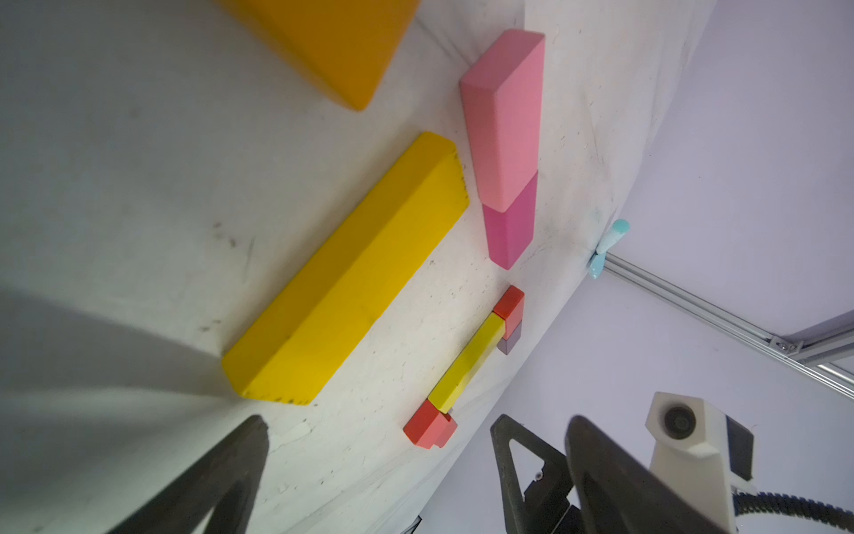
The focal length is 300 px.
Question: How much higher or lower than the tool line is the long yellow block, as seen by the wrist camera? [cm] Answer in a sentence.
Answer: The long yellow block is 4.7 centimetres up.

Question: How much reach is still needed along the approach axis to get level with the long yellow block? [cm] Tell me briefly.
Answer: About 1.2 centimetres, forward only.

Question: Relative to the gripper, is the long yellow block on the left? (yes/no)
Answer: yes

